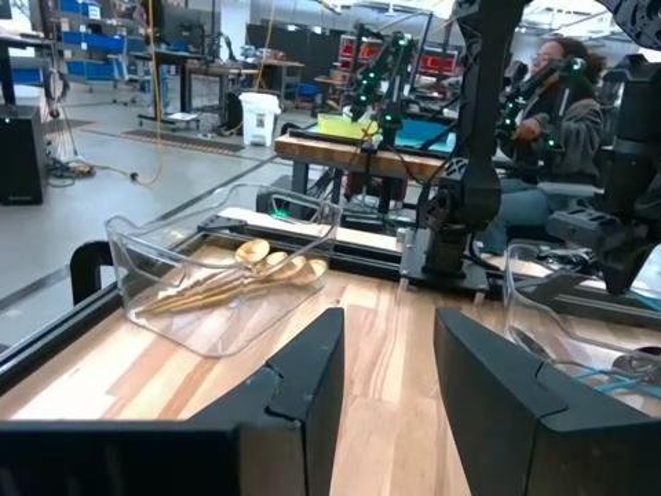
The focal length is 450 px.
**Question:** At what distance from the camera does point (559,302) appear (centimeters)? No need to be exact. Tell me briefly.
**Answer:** Point (559,302) lies at roughly 61 cm from the camera.

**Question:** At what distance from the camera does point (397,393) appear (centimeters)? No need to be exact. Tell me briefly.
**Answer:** Point (397,393) lies at roughly 43 cm from the camera.

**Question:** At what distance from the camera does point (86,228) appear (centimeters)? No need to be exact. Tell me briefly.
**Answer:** Point (86,228) lies at roughly 279 cm from the camera.

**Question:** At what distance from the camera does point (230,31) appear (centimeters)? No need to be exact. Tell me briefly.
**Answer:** Point (230,31) lies at roughly 521 cm from the camera.

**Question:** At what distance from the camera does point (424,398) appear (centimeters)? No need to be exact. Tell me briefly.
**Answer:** Point (424,398) lies at roughly 42 cm from the camera.

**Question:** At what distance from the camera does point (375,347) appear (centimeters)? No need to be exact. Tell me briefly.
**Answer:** Point (375,347) lies at roughly 49 cm from the camera.

